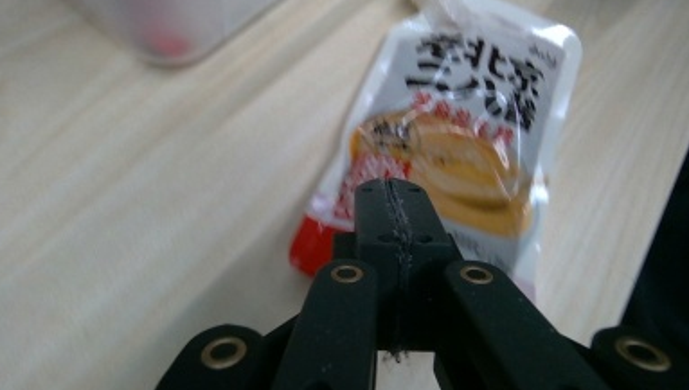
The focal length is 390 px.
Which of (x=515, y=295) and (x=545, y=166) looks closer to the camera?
(x=515, y=295)

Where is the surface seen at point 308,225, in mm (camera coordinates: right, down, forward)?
(-13, 11, 142)

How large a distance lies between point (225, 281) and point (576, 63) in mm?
197

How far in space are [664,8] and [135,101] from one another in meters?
0.30

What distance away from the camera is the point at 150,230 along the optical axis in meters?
0.15

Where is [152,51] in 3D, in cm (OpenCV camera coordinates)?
(-7.7, -5.8, 15.6)

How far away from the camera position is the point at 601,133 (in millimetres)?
190

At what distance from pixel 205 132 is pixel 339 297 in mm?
122

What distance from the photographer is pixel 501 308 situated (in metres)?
0.06

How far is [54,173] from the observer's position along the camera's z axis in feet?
0.49

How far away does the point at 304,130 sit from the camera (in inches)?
6.67

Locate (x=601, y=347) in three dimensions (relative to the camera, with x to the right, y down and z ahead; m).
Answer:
(0.037, 0.022, 0.056)

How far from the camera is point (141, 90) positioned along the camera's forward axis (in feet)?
0.54

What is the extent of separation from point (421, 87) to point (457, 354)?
4.93 inches

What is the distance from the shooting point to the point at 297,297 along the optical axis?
0.479ft

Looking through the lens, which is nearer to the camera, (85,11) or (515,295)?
(515,295)

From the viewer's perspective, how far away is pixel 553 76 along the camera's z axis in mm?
182

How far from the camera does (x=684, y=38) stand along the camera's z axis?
22.2cm

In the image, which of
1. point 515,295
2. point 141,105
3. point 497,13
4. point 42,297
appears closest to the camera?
point 515,295

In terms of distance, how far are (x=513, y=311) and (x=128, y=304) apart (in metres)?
0.13

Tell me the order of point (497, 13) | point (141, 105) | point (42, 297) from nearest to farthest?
point (42, 297) < point (141, 105) < point (497, 13)

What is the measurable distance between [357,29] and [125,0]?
0.342 ft
